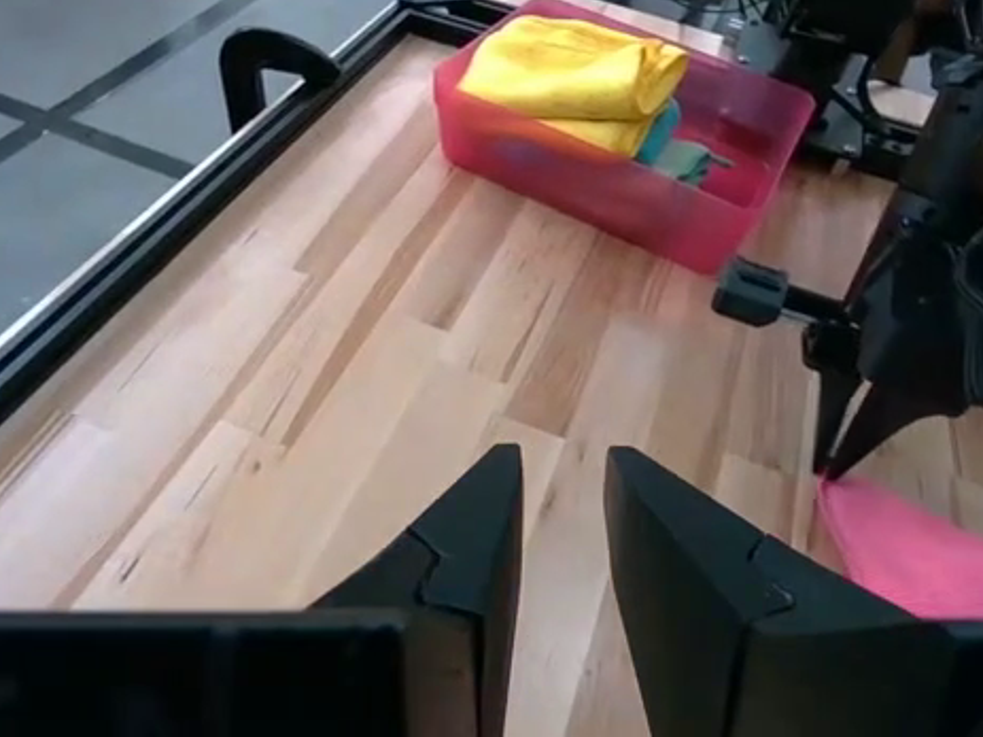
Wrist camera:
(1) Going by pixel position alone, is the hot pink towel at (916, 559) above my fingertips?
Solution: no
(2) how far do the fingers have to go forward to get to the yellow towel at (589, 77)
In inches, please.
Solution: 16.6
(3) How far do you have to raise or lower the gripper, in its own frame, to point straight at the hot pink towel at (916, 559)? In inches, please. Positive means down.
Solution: 6.3
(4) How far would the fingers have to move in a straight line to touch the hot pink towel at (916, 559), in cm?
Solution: 32.2
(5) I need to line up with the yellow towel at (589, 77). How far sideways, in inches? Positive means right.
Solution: 1.6
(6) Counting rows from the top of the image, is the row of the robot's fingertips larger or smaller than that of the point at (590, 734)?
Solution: smaller
